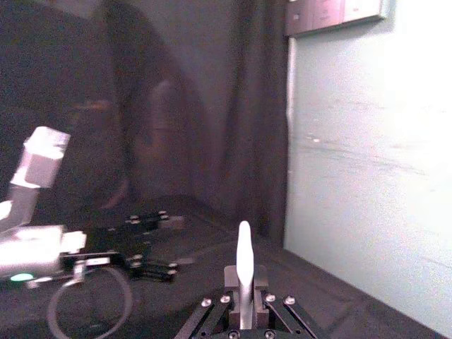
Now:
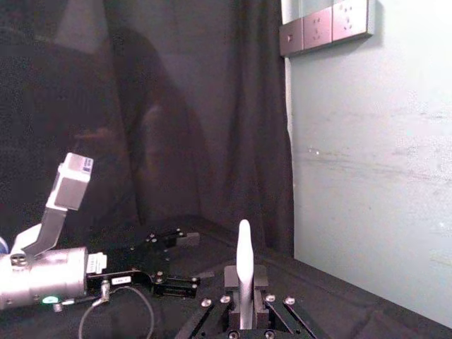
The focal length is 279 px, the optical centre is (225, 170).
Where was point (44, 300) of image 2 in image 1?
[12, 278]
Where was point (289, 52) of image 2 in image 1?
[295, 32]
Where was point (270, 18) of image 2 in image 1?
out of view
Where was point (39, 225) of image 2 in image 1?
[9, 201]
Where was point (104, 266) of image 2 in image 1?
[82, 246]
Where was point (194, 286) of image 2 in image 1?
[172, 271]
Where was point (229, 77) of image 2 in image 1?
[231, 55]
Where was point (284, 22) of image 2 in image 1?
[292, 0]
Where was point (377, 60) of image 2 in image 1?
[386, 46]
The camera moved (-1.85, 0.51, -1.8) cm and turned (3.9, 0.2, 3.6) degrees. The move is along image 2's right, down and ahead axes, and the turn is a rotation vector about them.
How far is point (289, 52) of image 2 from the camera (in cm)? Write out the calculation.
Same point in image 1: (295, 32)
Lens distortion: small
Corrected for the turn = (295, 32) rotated by (-3.9, -0.2, -3.6) degrees = (284, 51)
Disparity in x = 284 - 289 = -5 px, too small to triangulate
Depth ≈ 82.5 cm
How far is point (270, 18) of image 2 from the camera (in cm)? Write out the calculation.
Same point in image 1: out of view, so can't triangulate
Depth ≈ 83.3 cm
